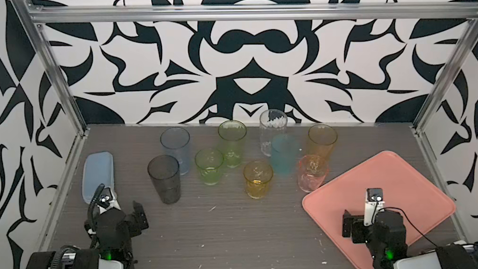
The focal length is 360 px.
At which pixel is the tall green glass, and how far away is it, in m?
(232, 133), 1.039 m
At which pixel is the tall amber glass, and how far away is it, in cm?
(322, 138), 102.3 cm
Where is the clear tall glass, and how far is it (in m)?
(274, 125), 1.136 m
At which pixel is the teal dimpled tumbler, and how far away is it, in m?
(285, 151), 1.047 m
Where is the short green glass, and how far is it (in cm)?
(209, 168), 111.5 cm
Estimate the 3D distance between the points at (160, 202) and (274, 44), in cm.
57.1
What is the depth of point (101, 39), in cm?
103.8
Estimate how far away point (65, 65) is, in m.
1.093
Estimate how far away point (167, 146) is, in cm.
100.5
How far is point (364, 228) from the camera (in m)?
0.875
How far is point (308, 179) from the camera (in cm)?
107.7
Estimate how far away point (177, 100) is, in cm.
121.3
